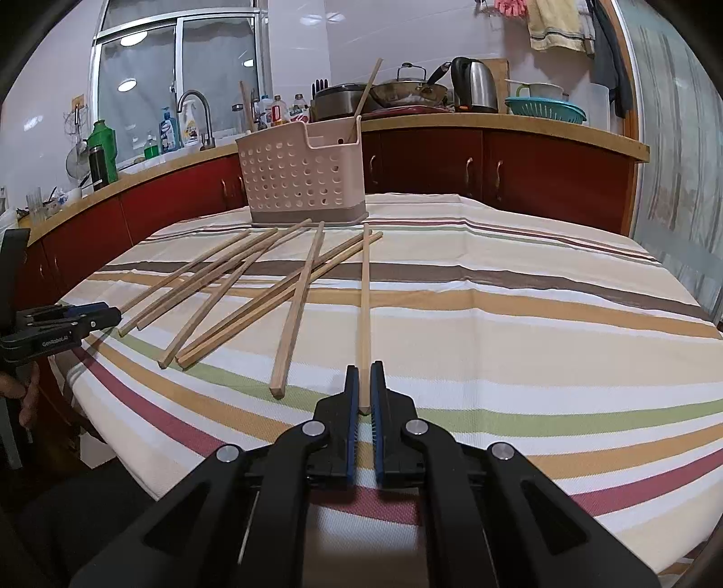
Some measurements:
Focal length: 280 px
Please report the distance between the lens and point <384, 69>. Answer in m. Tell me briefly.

1.135 m, roughly.

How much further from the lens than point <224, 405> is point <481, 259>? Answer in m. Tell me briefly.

Around 0.113 m, I think.

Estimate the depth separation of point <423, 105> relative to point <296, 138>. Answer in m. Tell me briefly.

Roughly 0.553 m farther from the camera.

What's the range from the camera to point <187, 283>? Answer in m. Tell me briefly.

Maybe 0.245 m.

